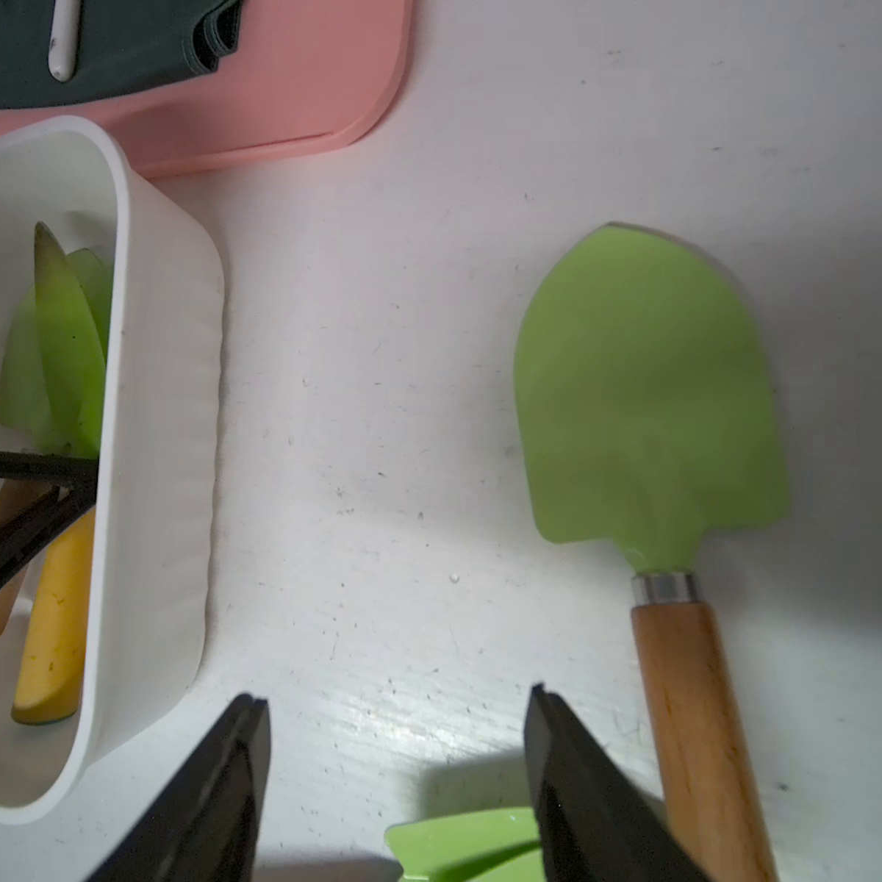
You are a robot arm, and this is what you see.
Input: how far till the fingertips are even with the shovel seen at (651, 448)
Output: 3.2 in from the fingertips.
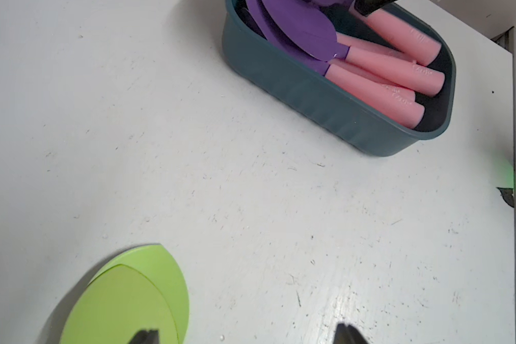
Input: how far till the fingertips are even with the pink handle seen at (394, 105)
Output: 9.9 in from the fingertips.
